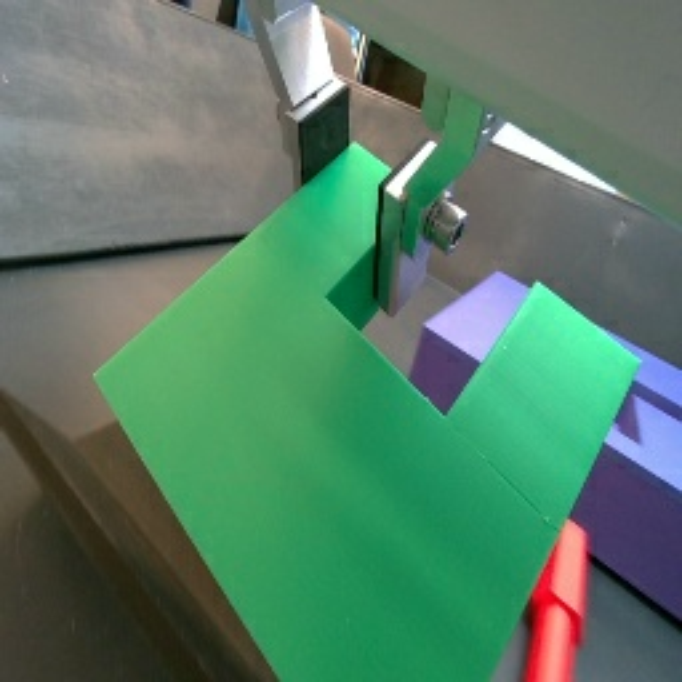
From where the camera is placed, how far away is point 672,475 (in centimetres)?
22.1

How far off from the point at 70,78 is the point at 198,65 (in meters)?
0.152

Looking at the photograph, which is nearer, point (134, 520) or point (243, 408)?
point (243, 408)

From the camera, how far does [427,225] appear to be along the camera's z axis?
11.5 centimetres

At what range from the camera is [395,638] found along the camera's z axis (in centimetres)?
7.9

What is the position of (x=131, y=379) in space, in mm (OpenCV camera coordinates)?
(-52, 8, 106)

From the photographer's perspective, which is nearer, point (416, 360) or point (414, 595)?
point (414, 595)

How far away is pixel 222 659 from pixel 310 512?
0.225 ft

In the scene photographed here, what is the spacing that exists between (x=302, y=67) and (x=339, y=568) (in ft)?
0.346

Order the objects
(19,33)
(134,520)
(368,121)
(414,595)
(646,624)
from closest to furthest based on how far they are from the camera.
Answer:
(414,595)
(134,520)
(646,624)
(19,33)
(368,121)

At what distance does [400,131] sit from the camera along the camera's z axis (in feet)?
1.884

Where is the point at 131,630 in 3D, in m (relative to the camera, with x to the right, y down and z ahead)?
(-0.069, 0.074, 0.140)

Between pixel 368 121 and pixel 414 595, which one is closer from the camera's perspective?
pixel 414 595

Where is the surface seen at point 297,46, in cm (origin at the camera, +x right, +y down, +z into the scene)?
(-1.1, -6.5, 12.2)

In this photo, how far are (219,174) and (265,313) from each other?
1.174ft

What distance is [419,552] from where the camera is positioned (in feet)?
0.281

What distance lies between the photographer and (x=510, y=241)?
1.716ft

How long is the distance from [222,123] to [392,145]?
241 millimetres

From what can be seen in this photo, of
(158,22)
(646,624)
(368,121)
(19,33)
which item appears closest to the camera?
(646,624)

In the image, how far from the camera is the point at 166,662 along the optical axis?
0.104 m

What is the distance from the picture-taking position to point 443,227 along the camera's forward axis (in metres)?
0.113

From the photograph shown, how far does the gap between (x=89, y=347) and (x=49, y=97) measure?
17.7 cm

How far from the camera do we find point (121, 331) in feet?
0.860
